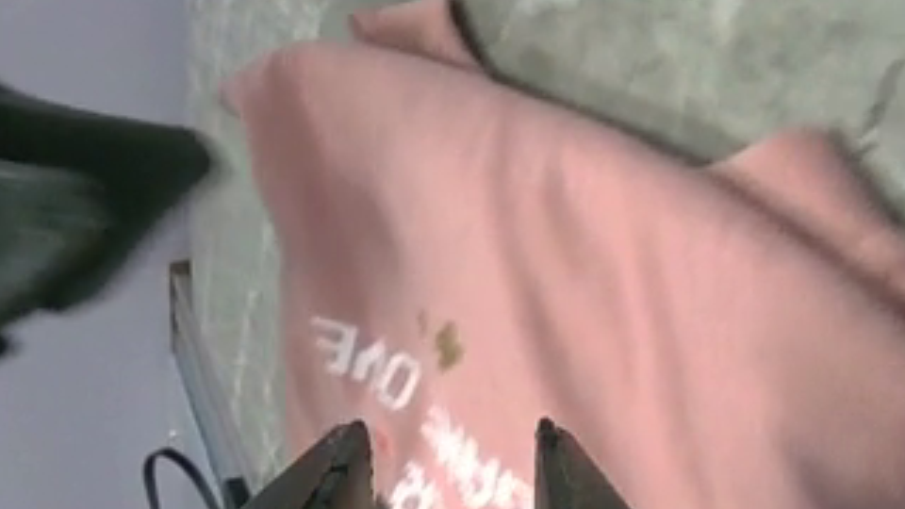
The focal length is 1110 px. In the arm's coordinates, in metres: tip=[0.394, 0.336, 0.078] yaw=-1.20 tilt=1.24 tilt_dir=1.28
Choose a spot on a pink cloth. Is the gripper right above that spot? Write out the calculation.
Pink cloth: at (770, 369)
Going straight down, the gripper lands at: (694, 412)
Error right in the picture ≈ 0.013 m
Error up in the picture ≈ 0.010 m
Picture right, in the arm's axes = (cos(yaw), sin(yaw)) = (cos(-1.20), sin(-1.20)) = (0.362, -0.932)
Picture up, in the arm's axes = (-sin(yaw), cos(yaw)) = (0.932, 0.362)
Move = error right * picture right + error up * picture up = 0.013 * (0.362, -0.932) + 0.010 * (0.932, 0.362) = (0.014, -0.008) m
Target = tip + move = (0.394, 0.336) + (0.014, -0.008) = (0.408, 0.328) m
Distance to move = sqrt(0.014^2 + (-0.008)^2) = 0.016 m
Lined up (within 0.02 m)? 0.016 < 0.02, so yes
